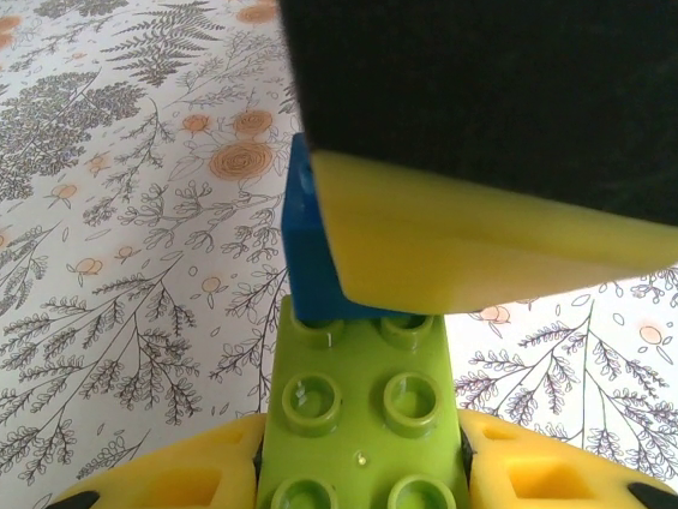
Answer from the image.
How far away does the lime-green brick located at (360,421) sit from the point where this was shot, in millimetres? 74 mm
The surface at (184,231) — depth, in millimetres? 256 mm
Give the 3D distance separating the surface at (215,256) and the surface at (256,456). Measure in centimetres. 18.0 cm
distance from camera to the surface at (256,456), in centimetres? 7.3 cm
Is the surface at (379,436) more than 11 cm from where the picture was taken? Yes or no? No
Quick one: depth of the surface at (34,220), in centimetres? 26.8 cm
